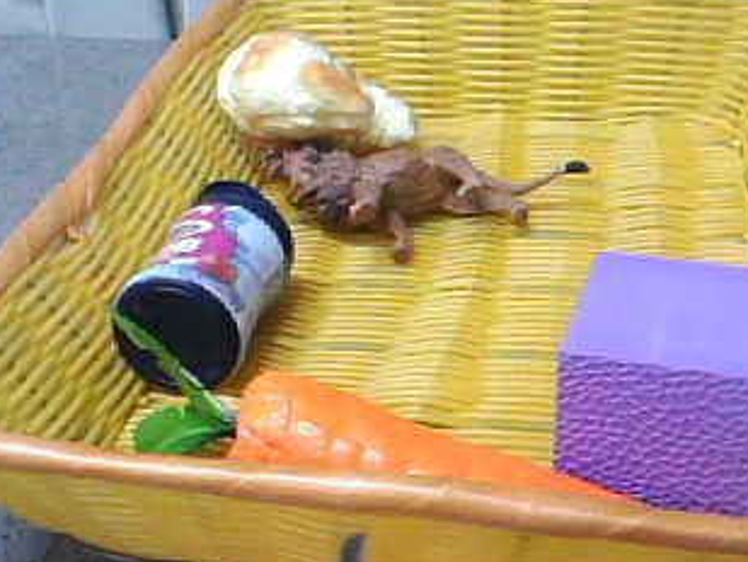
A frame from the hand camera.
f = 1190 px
Q: Would a left-to-right scan of this photo reach the orange carrot before the textured purple block seen at (681, 357)?
A: Yes.
Q: Would it be false to say the orange carrot is to the right of the textured purple block seen at (681, 357) from the camera's view?
A: Yes.
